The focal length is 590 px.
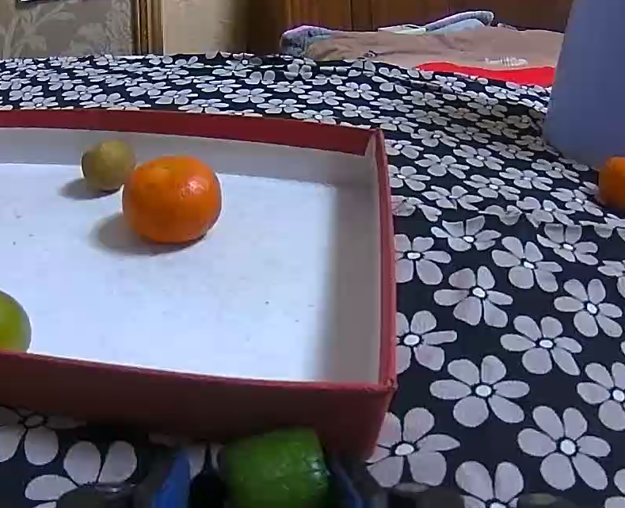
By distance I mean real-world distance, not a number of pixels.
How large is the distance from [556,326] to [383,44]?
100.5cm

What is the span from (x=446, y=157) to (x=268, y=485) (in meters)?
0.326

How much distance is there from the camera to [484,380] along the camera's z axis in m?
0.208

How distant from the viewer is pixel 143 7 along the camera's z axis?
3.485 ft

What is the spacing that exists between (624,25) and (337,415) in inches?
15.85

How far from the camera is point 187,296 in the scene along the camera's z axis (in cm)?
23.5

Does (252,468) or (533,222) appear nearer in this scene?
(252,468)

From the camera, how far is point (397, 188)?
34.7cm

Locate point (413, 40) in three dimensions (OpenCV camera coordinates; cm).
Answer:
(21.9, -45.8, 119.8)

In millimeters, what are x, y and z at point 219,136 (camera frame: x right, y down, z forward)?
(-51, -65, 319)

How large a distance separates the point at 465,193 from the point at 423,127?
0.128 metres

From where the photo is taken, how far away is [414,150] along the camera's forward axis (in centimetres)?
41.0

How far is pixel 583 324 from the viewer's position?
9.59 inches

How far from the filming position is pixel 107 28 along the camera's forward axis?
1.040 metres

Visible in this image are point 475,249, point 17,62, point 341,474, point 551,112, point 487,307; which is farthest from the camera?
point 17,62

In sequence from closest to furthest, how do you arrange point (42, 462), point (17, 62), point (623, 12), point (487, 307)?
point (42, 462)
point (487, 307)
point (623, 12)
point (17, 62)

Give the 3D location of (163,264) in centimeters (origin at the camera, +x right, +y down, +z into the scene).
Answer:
(-6.5, 0.4, 25.1)

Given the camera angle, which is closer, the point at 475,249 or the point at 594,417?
the point at 594,417

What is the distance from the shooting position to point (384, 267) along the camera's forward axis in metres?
0.213

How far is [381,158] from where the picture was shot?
0.291m

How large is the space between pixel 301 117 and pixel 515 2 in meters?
1.550

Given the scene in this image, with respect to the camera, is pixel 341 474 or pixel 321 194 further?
pixel 321 194

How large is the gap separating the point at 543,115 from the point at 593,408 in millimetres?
401
